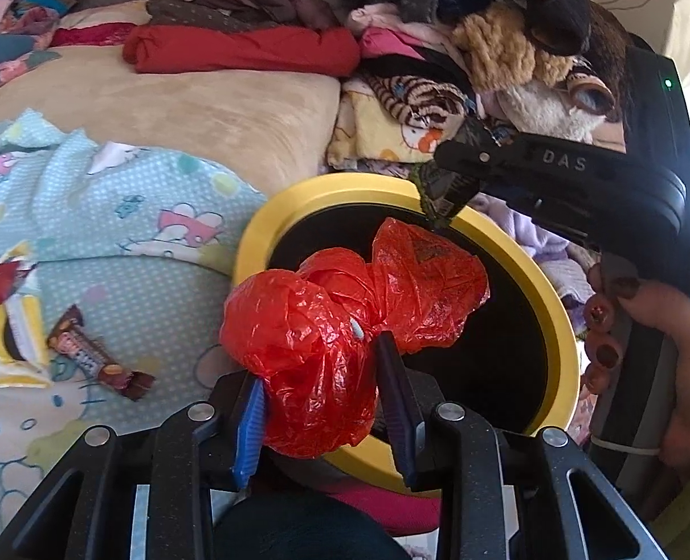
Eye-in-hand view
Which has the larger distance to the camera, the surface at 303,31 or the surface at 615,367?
surface at 303,31
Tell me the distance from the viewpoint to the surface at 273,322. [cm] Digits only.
9.7
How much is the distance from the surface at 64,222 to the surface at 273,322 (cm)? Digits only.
25.1
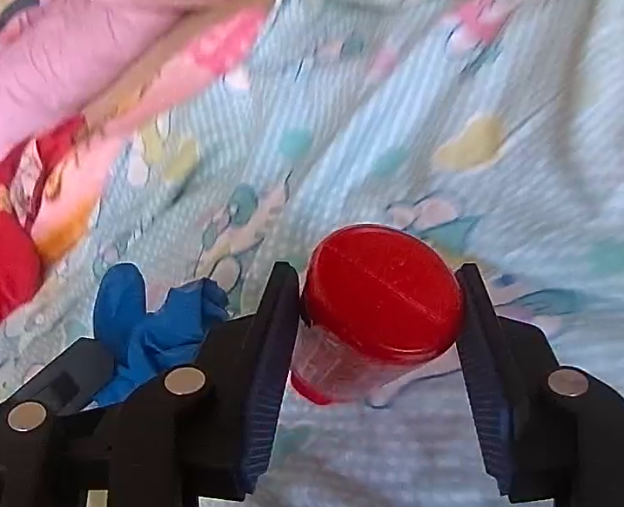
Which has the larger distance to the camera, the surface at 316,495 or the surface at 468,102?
surface at 468,102
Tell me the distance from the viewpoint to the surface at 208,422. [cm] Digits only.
8.0
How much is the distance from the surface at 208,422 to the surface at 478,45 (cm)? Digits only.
25.3
